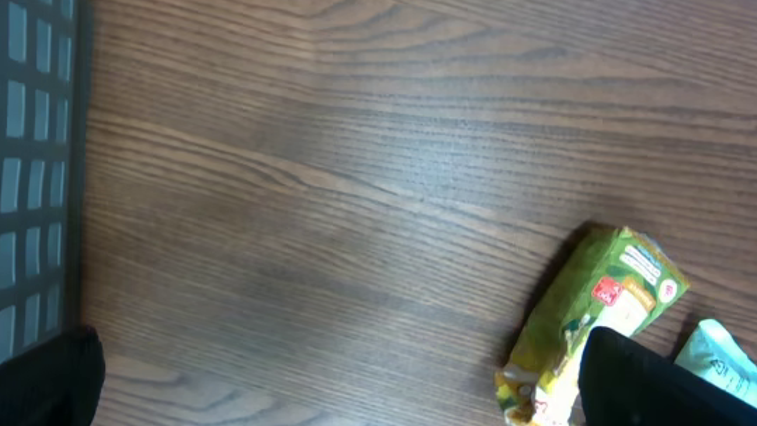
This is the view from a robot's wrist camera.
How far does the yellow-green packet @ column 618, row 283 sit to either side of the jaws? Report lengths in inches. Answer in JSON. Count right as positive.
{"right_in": 6.5}
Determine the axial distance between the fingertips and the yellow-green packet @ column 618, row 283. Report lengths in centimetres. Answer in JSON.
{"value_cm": 14.4}
